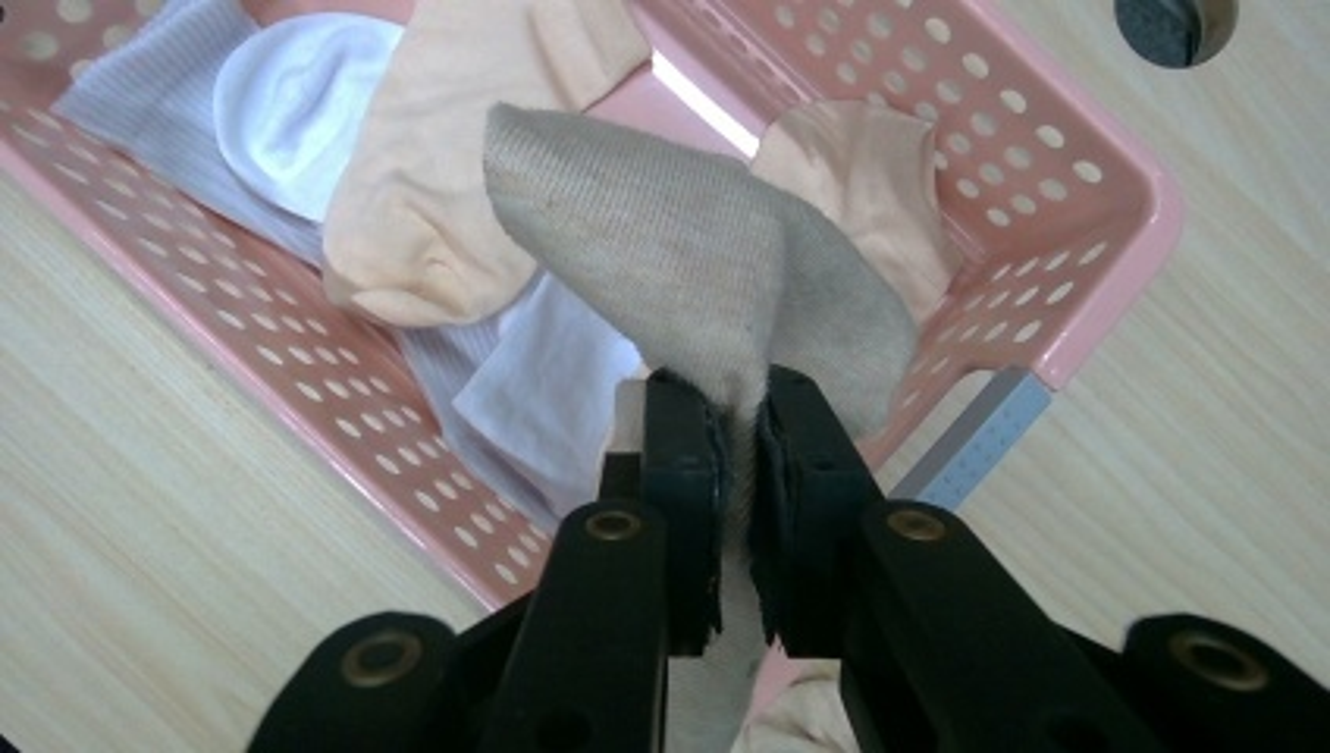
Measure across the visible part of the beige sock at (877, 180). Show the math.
True span ≈ 8.4 cm
Edge pixels: (797, 108), (962, 257)
Span in the image = √((962 - 797)² + (257 - 108)²) = 222 px
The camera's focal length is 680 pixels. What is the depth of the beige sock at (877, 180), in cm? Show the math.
Depth = focal length × true span / span in the image = 680 × 8.4 / 222 = 25.7 cm
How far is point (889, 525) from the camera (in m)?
0.071
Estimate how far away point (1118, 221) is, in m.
0.195
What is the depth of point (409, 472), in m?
0.198
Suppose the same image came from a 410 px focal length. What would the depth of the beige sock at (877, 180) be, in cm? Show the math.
Depth = focal length × true span / span in the image = 410 × 8.4 / 222 = 15.5 cm
